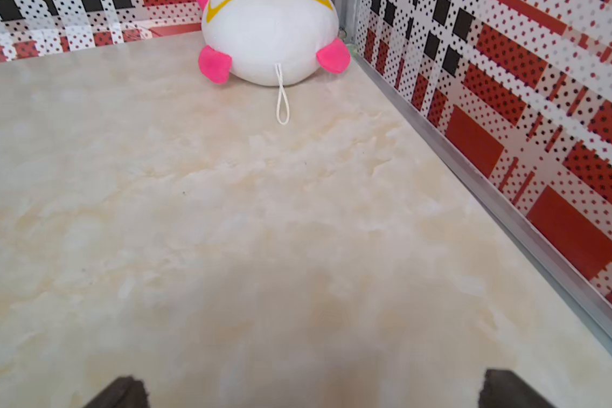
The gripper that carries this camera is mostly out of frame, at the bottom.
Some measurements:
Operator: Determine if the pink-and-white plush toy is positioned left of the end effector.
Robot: Yes
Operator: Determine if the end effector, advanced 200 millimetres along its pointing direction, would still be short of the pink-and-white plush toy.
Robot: Yes
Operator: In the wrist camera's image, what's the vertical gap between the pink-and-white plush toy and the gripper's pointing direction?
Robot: 81 millimetres up in the wrist view.
